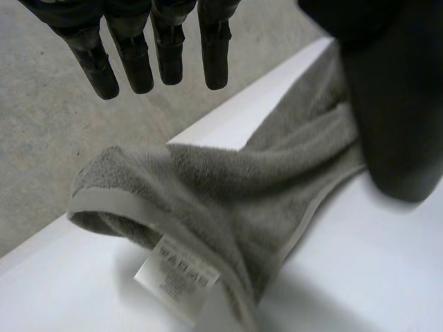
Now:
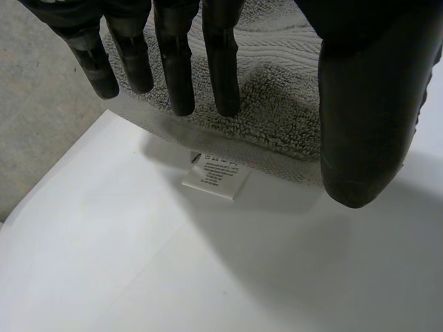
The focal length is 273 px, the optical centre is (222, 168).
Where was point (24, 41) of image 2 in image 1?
[41, 127]
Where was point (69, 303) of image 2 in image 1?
out of view
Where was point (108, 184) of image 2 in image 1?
[88, 287]
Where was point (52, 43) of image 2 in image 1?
[65, 131]
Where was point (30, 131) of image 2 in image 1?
[20, 202]
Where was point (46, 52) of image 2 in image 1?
[58, 137]
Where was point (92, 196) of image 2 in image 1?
[70, 296]
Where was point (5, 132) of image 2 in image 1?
out of view
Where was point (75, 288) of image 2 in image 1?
out of view
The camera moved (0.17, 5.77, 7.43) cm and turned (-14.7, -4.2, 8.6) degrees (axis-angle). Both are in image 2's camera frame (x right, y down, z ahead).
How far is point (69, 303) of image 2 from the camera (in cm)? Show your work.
Match in image 1: out of view, so can't triangulate
Depth ≈ 19.2 cm
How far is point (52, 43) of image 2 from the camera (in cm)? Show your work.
Match in image 1: (65, 131)
Lens distortion: small
Corrected for the turn = (65, 131) rotated by (14.7, 4.2, -8.6) degrees = (73, 83)
Shift in y = 83 − 43 = 40 px
Pixels from centre = 83 − 168 = -85 px
Depth = (focal length × move down − pixels from centre × move ahead) / shift = (273 × 5.77 − (-85) × 7.43) / 40 = (1575.21 − (-631.55)) / 40 = 2206.76 / 40 = 55.2 cm
